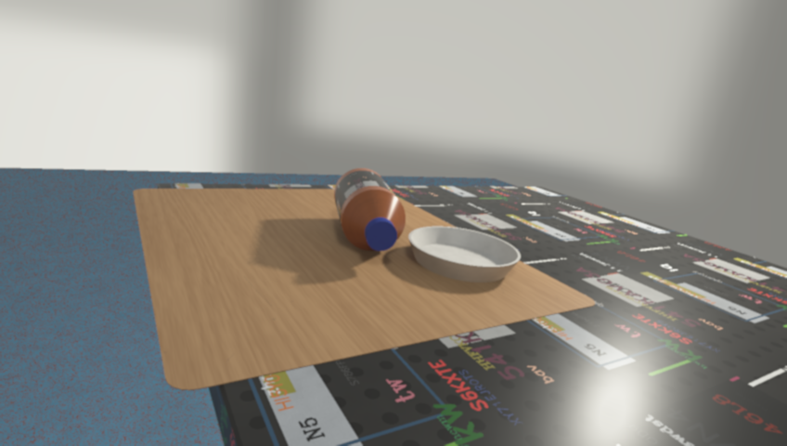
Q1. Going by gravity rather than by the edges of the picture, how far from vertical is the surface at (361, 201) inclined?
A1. 41°

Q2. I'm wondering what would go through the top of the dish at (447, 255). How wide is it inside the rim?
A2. 0.114 m

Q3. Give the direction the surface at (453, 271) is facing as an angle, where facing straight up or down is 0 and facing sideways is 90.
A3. 64°

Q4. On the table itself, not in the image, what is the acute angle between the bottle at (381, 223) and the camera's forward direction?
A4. 14°

